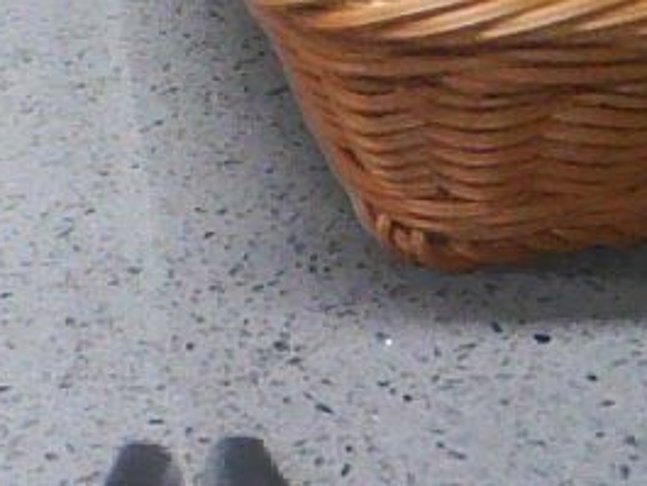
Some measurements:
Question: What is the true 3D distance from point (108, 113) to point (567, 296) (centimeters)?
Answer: 11 cm

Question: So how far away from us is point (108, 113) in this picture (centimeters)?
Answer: 27 cm

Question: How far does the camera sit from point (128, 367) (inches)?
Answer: 8 in

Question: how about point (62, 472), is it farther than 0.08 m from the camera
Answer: yes

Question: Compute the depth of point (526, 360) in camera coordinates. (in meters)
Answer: 0.21 m

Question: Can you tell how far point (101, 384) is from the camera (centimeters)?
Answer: 20 cm

